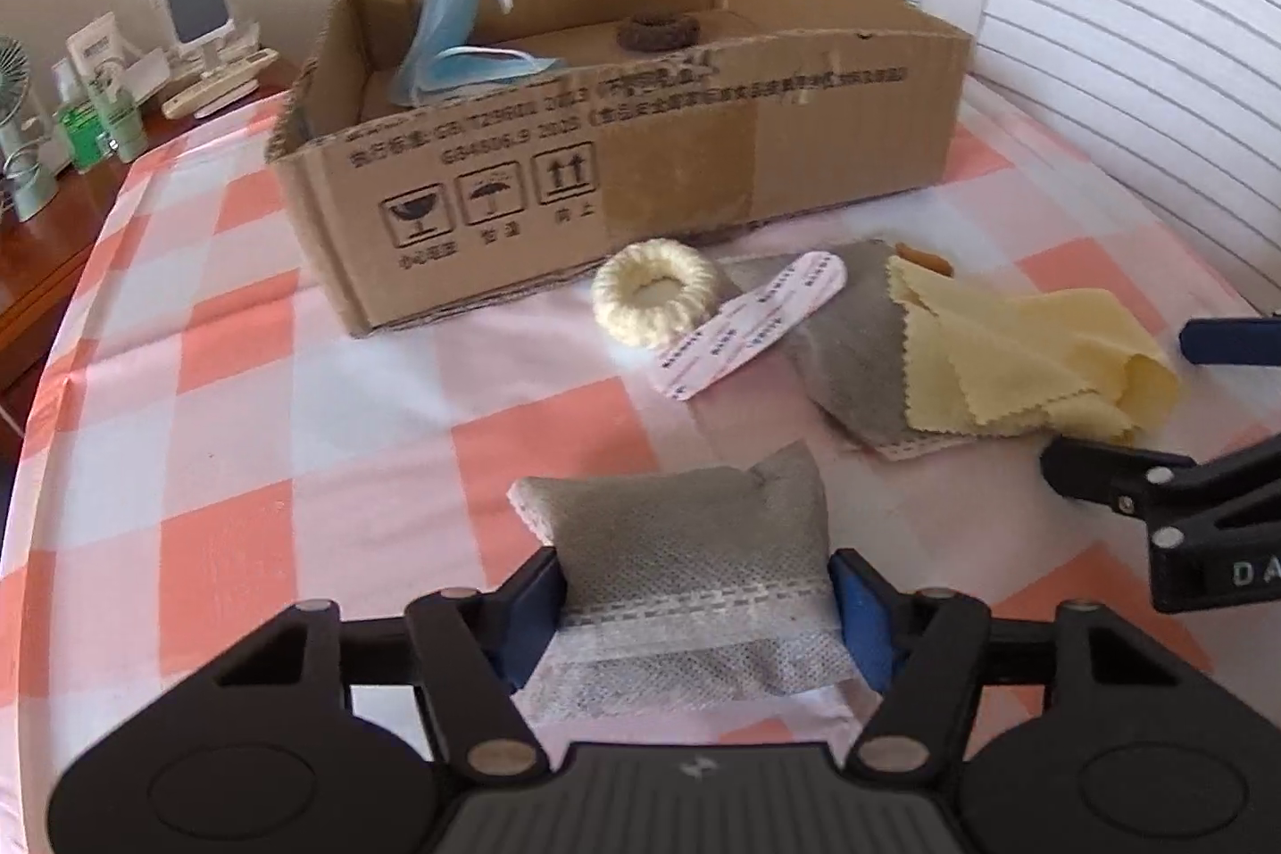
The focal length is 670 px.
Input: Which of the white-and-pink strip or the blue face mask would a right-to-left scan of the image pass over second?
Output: The blue face mask.
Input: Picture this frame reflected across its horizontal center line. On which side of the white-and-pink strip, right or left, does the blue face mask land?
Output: Left.
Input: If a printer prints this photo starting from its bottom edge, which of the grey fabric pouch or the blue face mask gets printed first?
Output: The grey fabric pouch.
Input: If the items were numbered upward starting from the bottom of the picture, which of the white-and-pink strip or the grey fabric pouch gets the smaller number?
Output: The grey fabric pouch.
